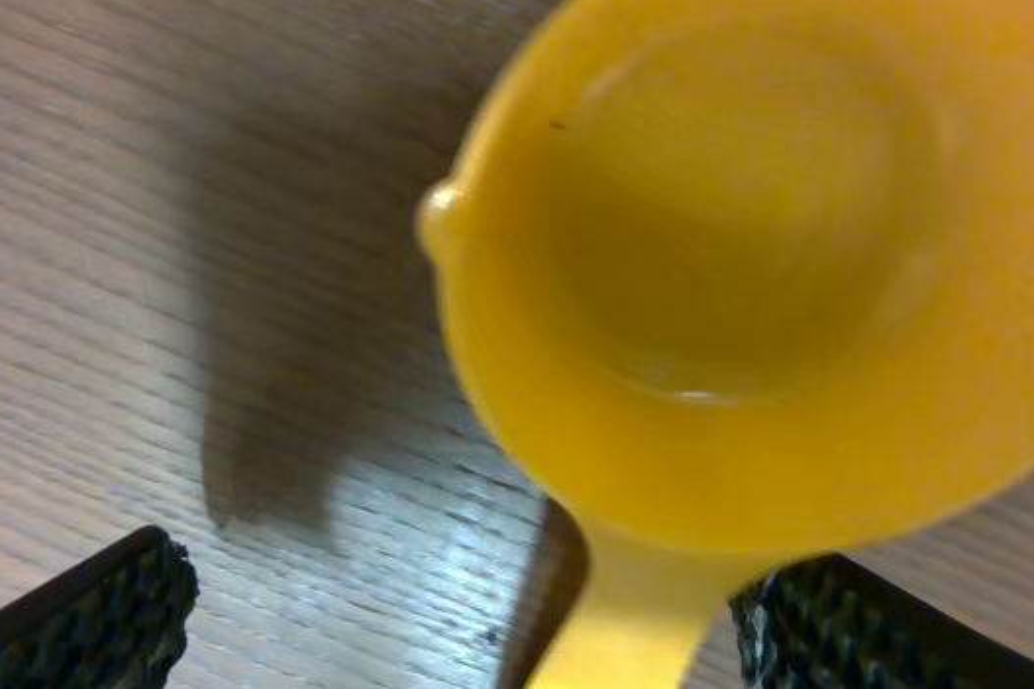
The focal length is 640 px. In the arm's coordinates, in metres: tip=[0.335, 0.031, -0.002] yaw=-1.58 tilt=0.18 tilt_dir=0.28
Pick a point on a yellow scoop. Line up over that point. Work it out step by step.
Yellow scoop: pixel (754, 216)
Going straight down, the gripper lands at: (456, 527)
Gap right in the image ≈ 0.040 m
Gap up in the image ≈ 0.050 m
Image right, in the arm's axes = (cos(yaw), sin(yaw)) = (cos(-1.58), sin(-1.58)) = (-0.009, -1.000)
Image up, in the arm's axes = (-sin(yaw), cos(yaw)) = (1.000, -0.009)
Move = gap right × image right + gap up × image up = 0.040 × (-0.009, -1.000) + 0.050 × (1.000, -0.009) = (0.050, -0.040) m
Target = tip + move = (0.335, 0.031) + (0.050, -0.040) = (0.385, -0.009) m
Length of the move = √(0.050² + (-0.040)²) = 0.064 m
Lined up before moving (within 0.02 m)? 0.064 ≥ 0.02, so no
